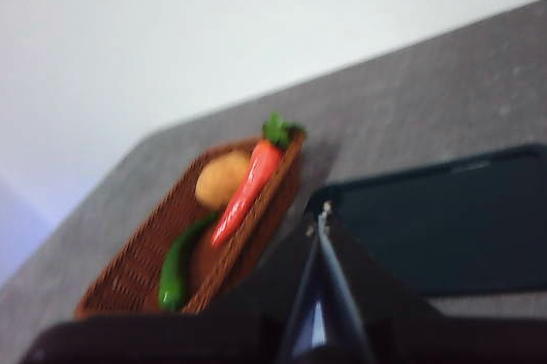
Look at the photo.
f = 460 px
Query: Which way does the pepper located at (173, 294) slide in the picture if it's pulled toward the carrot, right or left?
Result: Right.
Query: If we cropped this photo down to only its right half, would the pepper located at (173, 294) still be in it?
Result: No.
